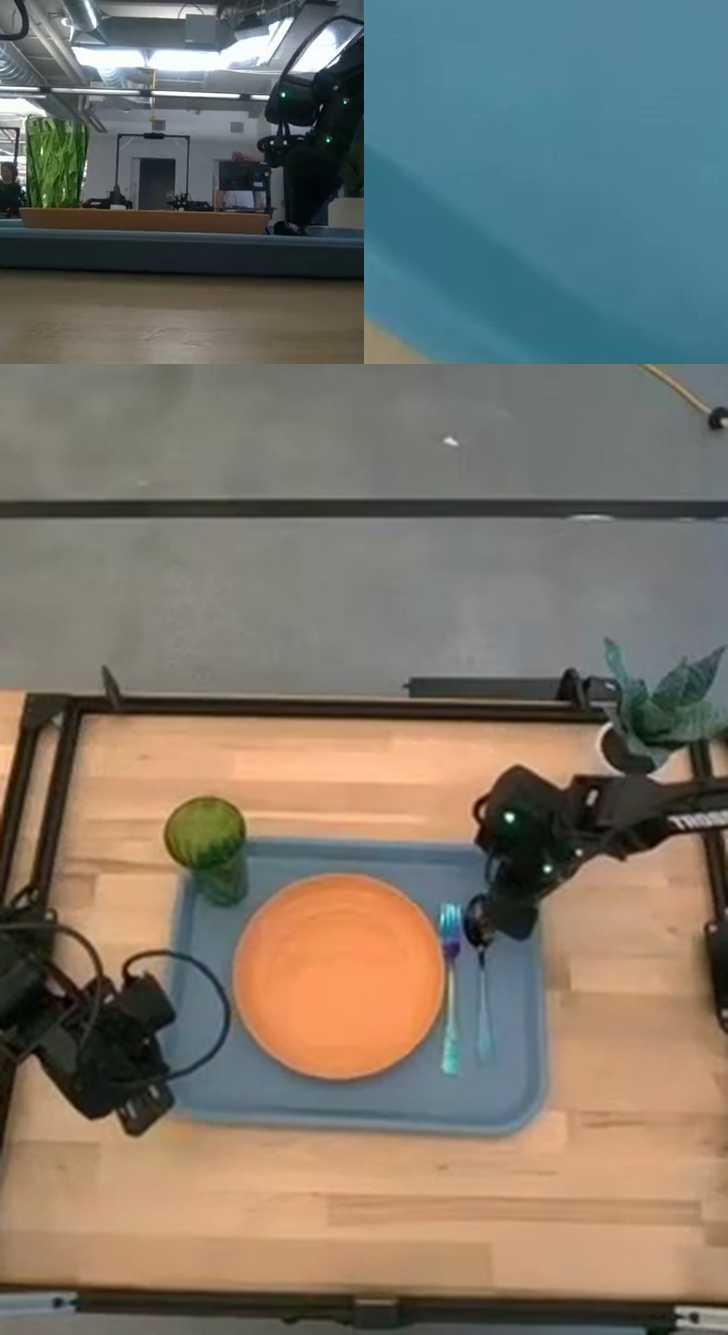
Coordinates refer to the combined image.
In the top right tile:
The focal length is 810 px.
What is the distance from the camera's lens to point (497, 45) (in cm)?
15.0

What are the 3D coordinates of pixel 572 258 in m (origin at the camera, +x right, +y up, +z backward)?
(0.005, -0.014, -0.151)

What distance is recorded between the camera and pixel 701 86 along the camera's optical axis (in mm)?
155

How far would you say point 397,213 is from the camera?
5.61 inches

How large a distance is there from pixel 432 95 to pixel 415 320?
40 mm

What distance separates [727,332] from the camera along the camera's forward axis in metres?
0.154

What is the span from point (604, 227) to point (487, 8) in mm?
44

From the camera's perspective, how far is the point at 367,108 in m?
0.147

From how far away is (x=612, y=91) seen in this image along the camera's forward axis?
153 mm

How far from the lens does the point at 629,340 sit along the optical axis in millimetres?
151

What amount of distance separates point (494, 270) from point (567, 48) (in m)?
0.042

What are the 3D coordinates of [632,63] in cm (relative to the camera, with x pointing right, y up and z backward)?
(1.7, 2.2, -15.3)

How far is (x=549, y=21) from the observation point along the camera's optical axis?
0.152m
